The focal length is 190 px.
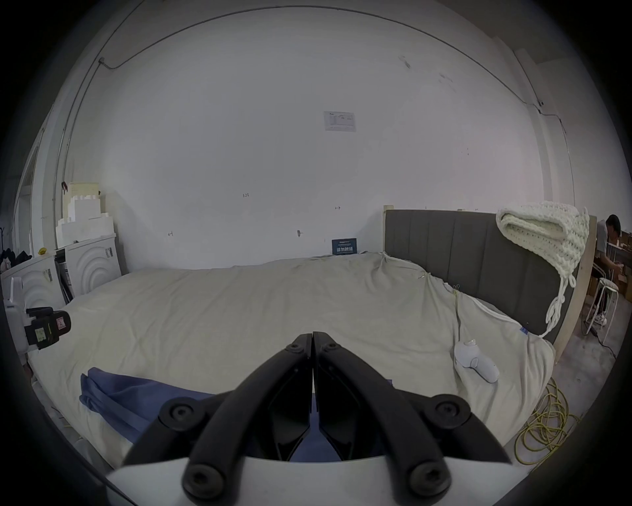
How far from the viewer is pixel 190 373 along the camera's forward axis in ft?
0.993

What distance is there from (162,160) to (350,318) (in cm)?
163.8

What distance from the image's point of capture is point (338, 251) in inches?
51.37

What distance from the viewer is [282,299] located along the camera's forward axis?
66.3 cm

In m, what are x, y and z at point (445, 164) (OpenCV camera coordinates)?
(1.117, -0.768, 1.250)

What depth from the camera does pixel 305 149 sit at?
1134 mm

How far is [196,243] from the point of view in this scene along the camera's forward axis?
1.170 metres

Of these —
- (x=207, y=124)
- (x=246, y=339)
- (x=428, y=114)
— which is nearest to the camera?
(x=246, y=339)

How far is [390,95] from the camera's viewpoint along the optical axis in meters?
1.080

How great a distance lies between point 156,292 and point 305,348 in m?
1.022

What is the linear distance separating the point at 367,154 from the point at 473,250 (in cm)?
100.4

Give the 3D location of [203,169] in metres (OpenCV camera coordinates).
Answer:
(-0.791, -0.584, 1.070)

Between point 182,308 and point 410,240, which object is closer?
point 182,308

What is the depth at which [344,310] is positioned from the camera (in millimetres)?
565

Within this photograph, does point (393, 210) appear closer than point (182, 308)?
No

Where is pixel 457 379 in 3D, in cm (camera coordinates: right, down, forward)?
(28.4, 25.3, 24.7)

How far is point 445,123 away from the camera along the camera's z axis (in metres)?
1.163

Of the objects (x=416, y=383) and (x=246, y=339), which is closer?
(x=416, y=383)

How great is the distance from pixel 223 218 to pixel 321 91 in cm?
117.0

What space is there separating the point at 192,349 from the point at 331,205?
1.116 metres

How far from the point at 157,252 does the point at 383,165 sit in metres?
1.866

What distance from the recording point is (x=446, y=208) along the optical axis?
1334 mm

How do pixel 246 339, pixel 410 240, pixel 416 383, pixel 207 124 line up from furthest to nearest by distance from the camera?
pixel 207 124 > pixel 410 240 > pixel 246 339 > pixel 416 383
